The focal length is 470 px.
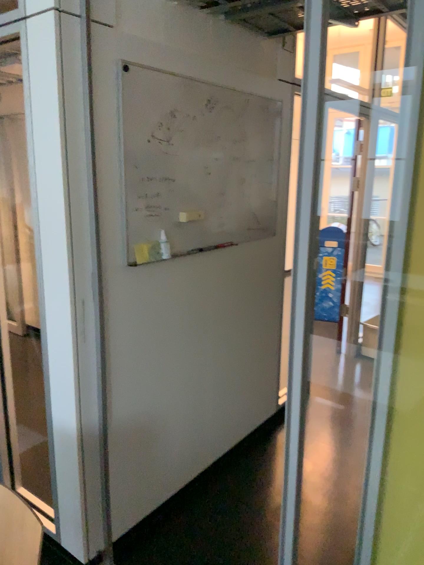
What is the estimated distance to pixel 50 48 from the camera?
1.56m

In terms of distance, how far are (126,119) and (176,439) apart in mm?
1515

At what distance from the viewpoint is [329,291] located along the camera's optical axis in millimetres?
4598

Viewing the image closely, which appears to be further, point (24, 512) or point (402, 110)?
point (24, 512)

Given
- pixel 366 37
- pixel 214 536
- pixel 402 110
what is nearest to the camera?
pixel 402 110

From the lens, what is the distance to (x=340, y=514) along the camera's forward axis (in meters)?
2.33

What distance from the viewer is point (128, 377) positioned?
6.51 ft

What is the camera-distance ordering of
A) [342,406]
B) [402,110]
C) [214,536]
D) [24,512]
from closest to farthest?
[402,110]
[24,512]
[214,536]
[342,406]

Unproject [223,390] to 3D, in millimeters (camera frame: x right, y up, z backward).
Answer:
(66, -634, -2615)

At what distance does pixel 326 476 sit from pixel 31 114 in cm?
231

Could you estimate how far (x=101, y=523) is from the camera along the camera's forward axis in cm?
197

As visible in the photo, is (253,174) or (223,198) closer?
(223,198)

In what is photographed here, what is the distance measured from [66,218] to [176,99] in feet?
2.32

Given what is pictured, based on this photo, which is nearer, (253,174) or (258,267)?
(253,174)

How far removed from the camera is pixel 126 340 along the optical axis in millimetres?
1941

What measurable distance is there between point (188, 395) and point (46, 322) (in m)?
0.86

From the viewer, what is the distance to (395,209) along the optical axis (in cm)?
101

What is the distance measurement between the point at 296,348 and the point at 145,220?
99 centimetres

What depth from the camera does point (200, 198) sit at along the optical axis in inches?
85.7

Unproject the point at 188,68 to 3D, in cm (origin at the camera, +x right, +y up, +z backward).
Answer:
(-10, 89, -201)

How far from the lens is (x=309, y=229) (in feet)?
3.63

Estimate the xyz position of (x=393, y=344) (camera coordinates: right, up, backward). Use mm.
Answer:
(416, -156, -1080)

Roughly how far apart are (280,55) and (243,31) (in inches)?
13.2
